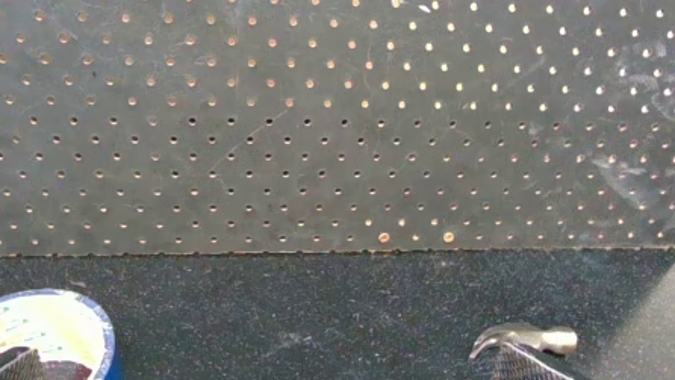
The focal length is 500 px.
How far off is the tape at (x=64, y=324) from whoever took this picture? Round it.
Close to 26 cm.
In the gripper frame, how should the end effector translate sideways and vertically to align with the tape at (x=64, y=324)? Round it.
Shift 11 cm left and 11 cm down.
